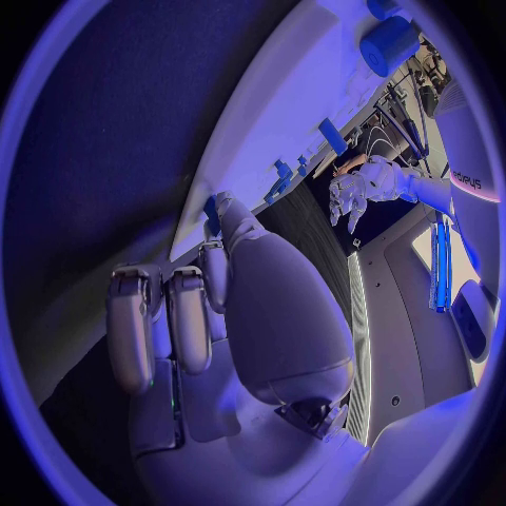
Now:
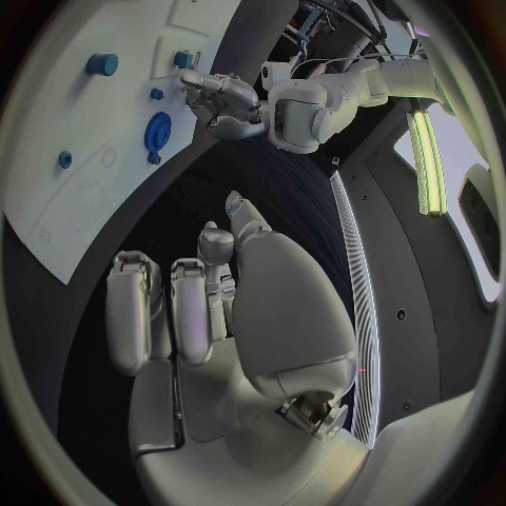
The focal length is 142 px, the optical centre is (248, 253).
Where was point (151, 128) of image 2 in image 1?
[281, 183]
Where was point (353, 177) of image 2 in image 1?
[370, 262]
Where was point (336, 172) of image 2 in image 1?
[355, 253]
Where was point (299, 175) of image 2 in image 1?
[325, 248]
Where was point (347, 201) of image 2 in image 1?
[360, 282]
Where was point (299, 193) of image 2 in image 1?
[323, 265]
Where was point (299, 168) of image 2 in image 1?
[325, 241]
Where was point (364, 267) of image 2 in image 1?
[366, 349]
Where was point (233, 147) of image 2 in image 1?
[278, 203]
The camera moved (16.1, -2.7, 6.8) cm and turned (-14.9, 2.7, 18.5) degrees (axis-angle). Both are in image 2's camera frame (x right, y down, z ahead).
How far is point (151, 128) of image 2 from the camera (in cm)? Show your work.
In image 1: (281, 183)
Lens distortion: too large to triangulate
Depth ≈ 16.3 cm
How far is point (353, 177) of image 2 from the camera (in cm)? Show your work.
In image 1: (370, 262)
Lens distortion: too large to triangulate
Depth ≈ 193.7 cm
